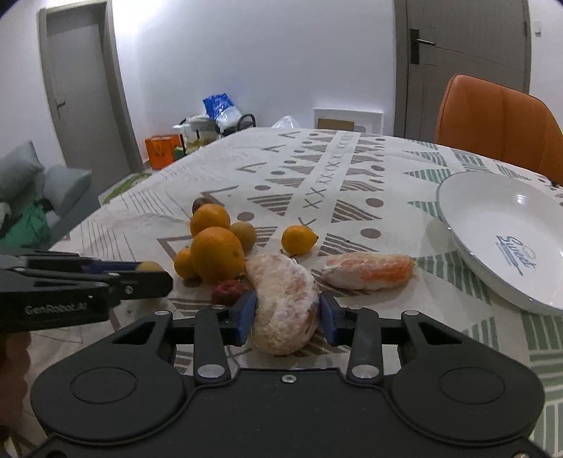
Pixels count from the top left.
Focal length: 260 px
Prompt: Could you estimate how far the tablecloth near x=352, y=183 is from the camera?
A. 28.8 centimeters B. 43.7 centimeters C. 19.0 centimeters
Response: A.

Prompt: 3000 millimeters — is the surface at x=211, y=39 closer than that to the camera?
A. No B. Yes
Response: B.

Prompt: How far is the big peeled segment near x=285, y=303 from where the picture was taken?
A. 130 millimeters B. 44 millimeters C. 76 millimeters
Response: A.

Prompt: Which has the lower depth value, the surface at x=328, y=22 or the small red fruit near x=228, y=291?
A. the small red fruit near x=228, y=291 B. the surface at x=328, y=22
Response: A.

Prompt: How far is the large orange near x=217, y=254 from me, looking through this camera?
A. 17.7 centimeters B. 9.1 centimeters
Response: A.

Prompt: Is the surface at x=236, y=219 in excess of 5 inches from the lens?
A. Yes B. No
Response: A.

